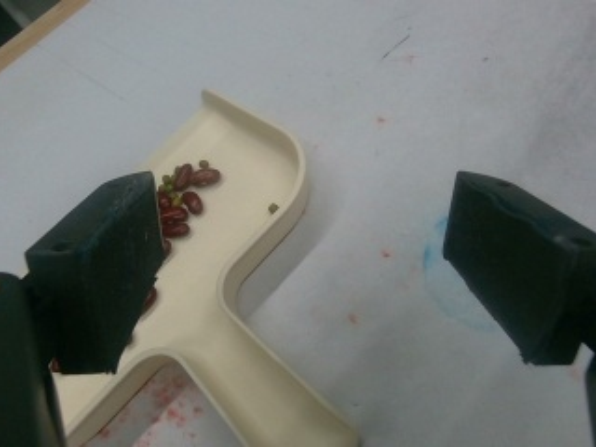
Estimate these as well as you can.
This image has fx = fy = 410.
farthest of the point at column 218, row 179 and the point at column 433, row 189: The point at column 218, row 179.
closer to viewer the point at column 285, row 90 vs the point at column 442, row 392: The point at column 442, row 392.
the point at column 274, row 319 z-depth: 16 cm.
nearest to cam (the point at column 185, row 328|the point at column 563, row 382): The point at column 563, row 382.
